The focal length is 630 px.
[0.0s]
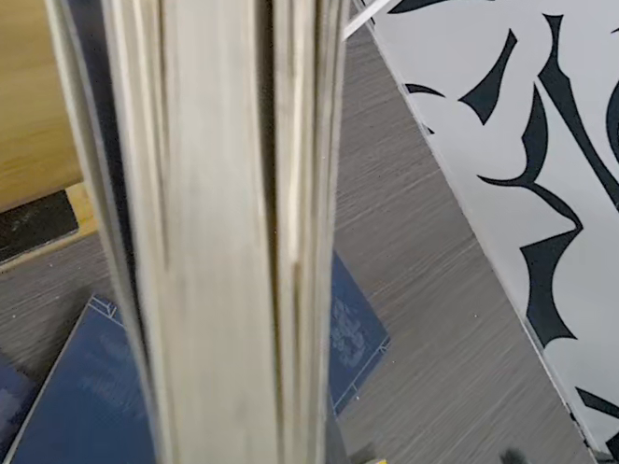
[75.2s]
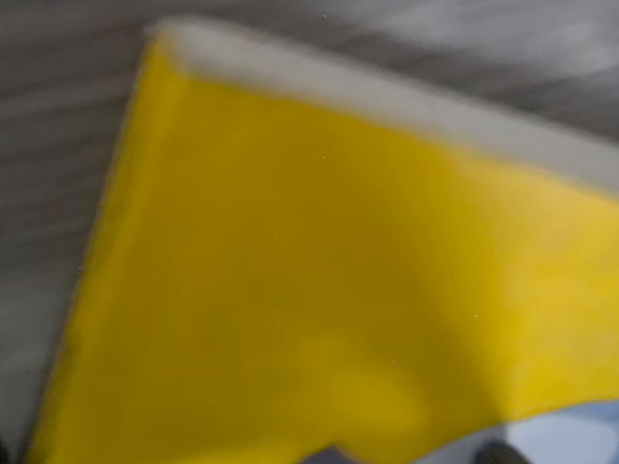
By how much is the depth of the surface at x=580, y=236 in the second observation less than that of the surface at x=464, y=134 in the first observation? 734 mm
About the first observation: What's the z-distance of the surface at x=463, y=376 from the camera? 702 mm
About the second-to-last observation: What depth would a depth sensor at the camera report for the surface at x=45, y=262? 478 mm
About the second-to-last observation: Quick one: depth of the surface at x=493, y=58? 754 mm
